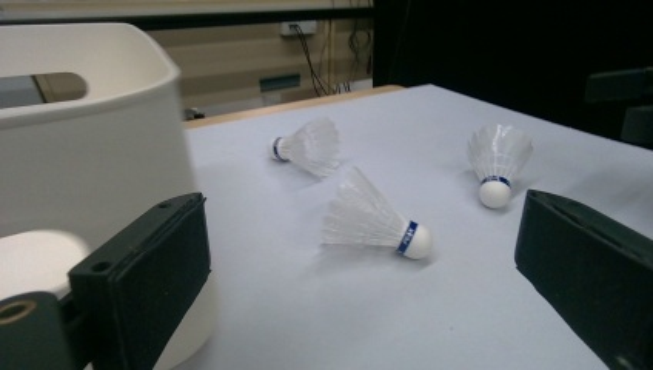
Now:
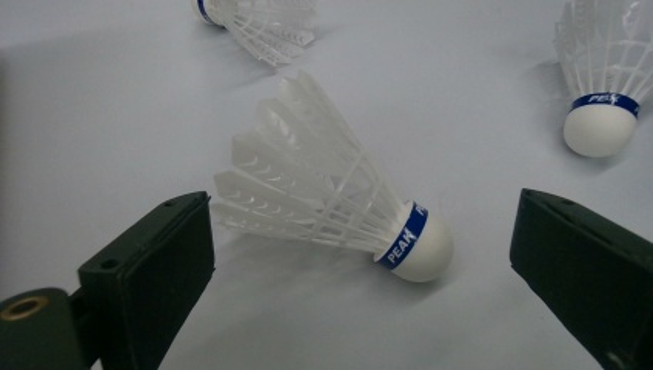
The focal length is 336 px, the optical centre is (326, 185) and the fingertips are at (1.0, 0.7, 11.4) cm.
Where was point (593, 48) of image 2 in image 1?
[482, 158]
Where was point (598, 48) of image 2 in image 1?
[484, 158]
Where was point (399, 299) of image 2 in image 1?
[409, 271]
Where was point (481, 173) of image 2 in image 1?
[442, 219]
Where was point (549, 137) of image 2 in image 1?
[474, 202]
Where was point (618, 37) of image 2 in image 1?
[491, 153]
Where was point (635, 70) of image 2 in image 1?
[502, 165]
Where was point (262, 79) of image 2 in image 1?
[314, 184]
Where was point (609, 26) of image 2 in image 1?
[486, 149]
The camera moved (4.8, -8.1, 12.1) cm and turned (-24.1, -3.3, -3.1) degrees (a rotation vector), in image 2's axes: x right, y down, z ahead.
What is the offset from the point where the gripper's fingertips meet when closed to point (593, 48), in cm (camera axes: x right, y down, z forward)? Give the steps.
In image 1: (482, 158)
Lens distortion: small
With the camera's turn undone = (482, 158) rotated by (24.1, 3.3, 3.1) degrees = (535, 9)
Parallax in x = 535 − 593 = -58 px
Pixels from centre = 535 − 326 = 209 px
Depth = (focal length × move right − pixels from centre × move ahead) ÷ parallax = (336 × 4.8 − 209 × 12.1) ÷ (-58) = (1612.8 − 2528.9) ÷ (-58) = -916.1 ÷ (-58) = 15.8 cm
Right of the camera ≈ 12.7 cm
Down from the camera ≈ -6.6 cm
Offset = (right, down, depth) − fingertips = (12.7, -6.6, 15.8) − (1.0, 0.7, 11.4) = (11.7, -7.3, 4.4) cm
Between the fingers? no
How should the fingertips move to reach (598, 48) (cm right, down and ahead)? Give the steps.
In image 1: (484, 158)
Lens distortion: small
With the camera's turn undone = (484, 158) rotated by (24.1, 3.3, 3.1) degrees = (537, 9)
Parallax in x = 537 − 598 = -61 px
Pixels from centre = 537 − 326 = 211 px
Depth = (focal length × move right − pixels from centre × move ahead) ÷ parallax = (336 × 4.8 − 211 × 12.1) ÷ (-61) = (1612.8 − 2553.1) ÷ (-61) = -940.3 ÷ (-61) = 15.4 cm
Right of the camera = (x − centre x) × depth ÷ focal length = (598 − 326) × 15.4 ÷ 336 = 12.5 cm
Down from the camera = (y − centre y) × depth ÷ focal length = (48 − 185) × 15.4 ÷ 336 = -6.3 cm
Offset = (right, down, depth) − fingertips = (12.5, -6.3, 15.4) − (1.0, 0.7, 11.4) = (11.5, -7.0, 4.0) cm
Between the fingers? no
